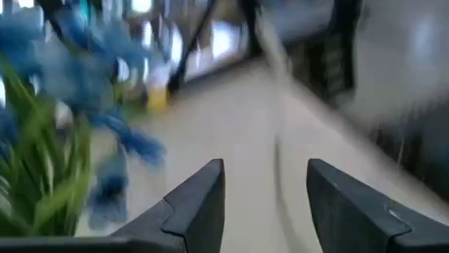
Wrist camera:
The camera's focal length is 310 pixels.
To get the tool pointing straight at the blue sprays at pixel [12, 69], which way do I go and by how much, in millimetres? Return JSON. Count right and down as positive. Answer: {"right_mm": -115, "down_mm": -28}
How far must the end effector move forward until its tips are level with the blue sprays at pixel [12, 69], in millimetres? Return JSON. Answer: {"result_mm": 46}
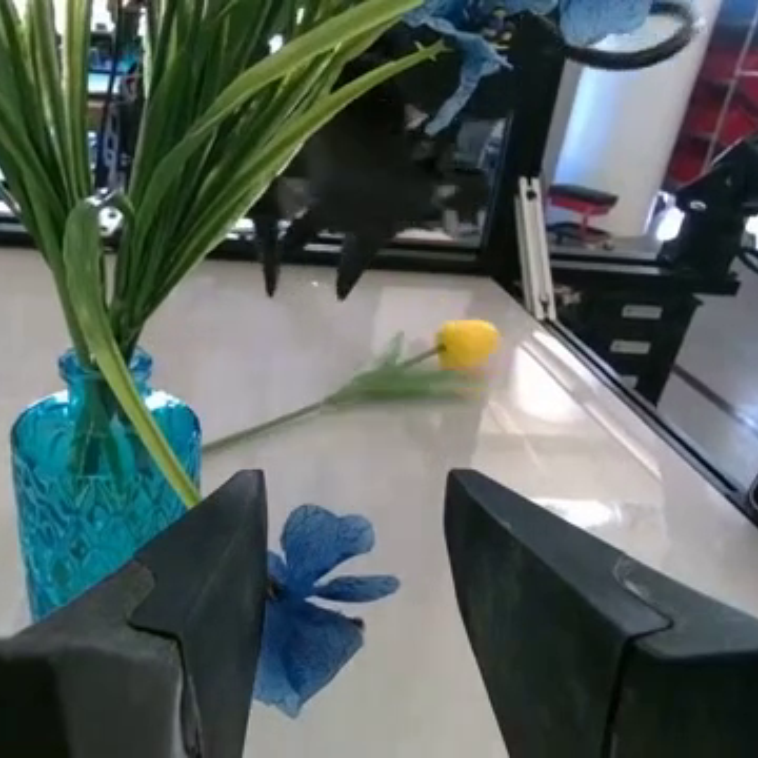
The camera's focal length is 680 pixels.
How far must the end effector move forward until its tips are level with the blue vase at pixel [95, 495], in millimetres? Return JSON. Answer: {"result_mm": 101}
